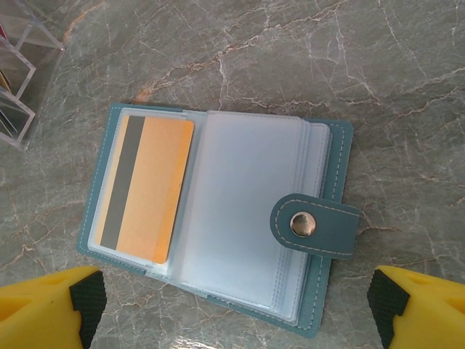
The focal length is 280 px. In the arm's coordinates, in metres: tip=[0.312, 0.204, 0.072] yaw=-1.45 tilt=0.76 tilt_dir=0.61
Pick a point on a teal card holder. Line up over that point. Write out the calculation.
Teal card holder: at (330, 153)
Going straight down, the gripper lands at: (276, 263)
Offset right in the picture ≈ 0.028 m
Offset up in the picture ≈ 0.052 m
Picture right, in the arm's axes = (cos(yaw), sin(yaw)) = (cos(-1.45), sin(-1.45)) = (0.121, -0.993)
Picture up, in the arm's axes = (-sin(yaw), cos(yaw)) = (0.993, 0.121)
Move = offset right × picture right + offset up × picture up = 0.028 × (0.121, -0.993) + 0.052 × (0.993, 0.121) = (0.055, -0.022) m
Target = tip + move = (0.312, 0.204) + (0.055, -0.022) = (0.367, 0.182) m
Distance to move = √(0.055² + (-0.022)²) = 0.059 m
Already lined up (within 0.02 m)? 0.059 ≥ 0.02, so no
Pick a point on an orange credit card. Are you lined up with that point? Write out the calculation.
Orange credit card: at (149, 189)
Going straight down, the gripper lands at: (276, 263)
Offset right in the picture ≈ -0.077 m
Offset up in the picture ≈ 0.041 m
Picture right, in the arm's axes = (cos(yaw), sin(yaw)) = (cos(-1.45), sin(-1.45)) = (0.121, -0.993)
Picture up, in the arm's axes = (-sin(yaw), cos(yaw)) = (0.993, 0.121)
Move = offset right × picture right + offset up × picture up = -0.077 × (0.121, -0.993) + 0.041 × (0.993, 0.121) = (0.031, 0.081) m
Target = tip + move = (0.312, 0.204) + (0.031, 0.081) = (0.343, 0.285) m
Distance to move = √(0.031² + 0.081²) = 0.087 m
Lined up (within 0.02 m)? 0.087 ≥ 0.02, so no
